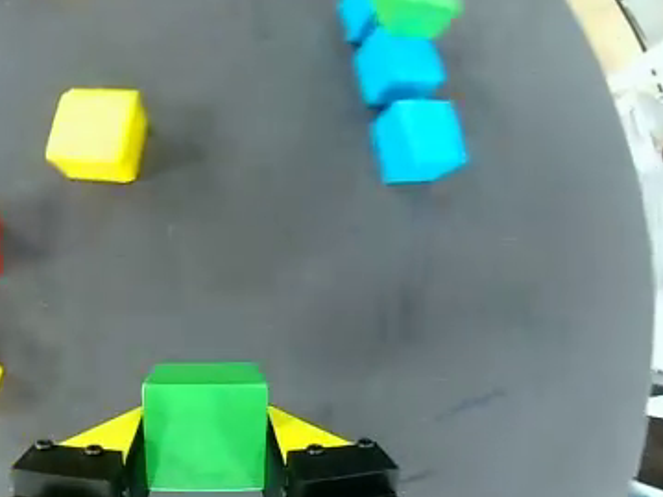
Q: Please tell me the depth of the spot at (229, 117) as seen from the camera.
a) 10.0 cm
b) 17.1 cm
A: b) 17.1 cm
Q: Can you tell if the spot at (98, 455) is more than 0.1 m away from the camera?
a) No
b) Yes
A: a) No
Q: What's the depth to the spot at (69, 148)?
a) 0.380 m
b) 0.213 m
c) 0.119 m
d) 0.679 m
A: c) 0.119 m
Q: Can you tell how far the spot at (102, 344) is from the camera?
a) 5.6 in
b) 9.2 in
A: a) 5.6 in
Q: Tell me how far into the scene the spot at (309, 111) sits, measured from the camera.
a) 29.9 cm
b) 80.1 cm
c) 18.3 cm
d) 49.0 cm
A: c) 18.3 cm
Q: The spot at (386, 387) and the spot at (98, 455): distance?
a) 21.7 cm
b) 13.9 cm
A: b) 13.9 cm
